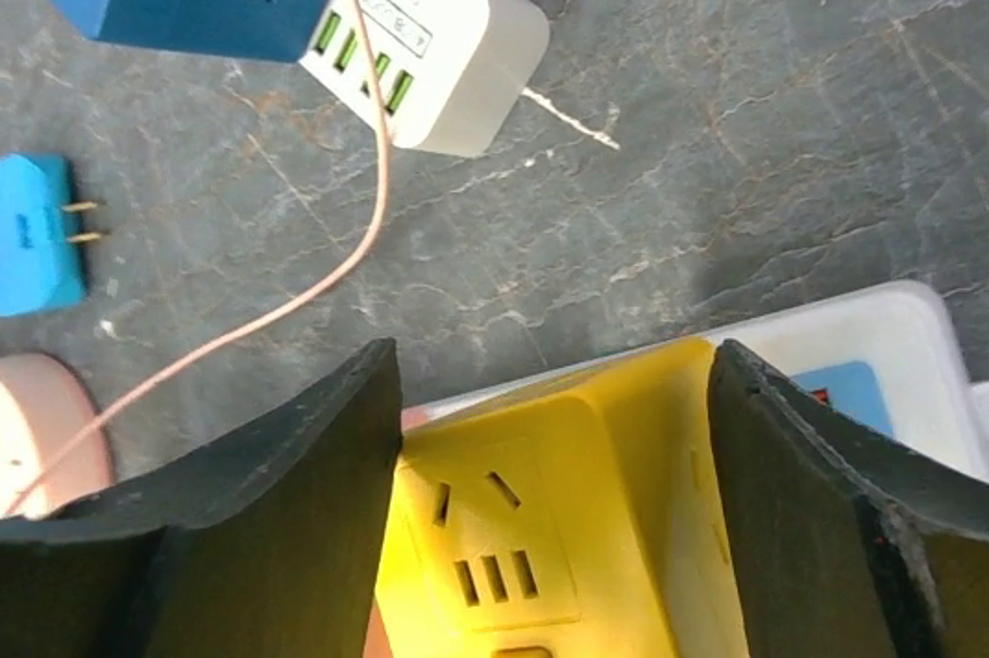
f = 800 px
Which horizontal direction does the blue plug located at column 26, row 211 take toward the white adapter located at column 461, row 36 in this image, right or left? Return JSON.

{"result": "right"}

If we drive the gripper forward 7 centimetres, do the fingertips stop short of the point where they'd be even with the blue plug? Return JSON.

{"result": true}

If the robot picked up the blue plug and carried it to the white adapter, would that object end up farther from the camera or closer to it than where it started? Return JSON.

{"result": "closer"}

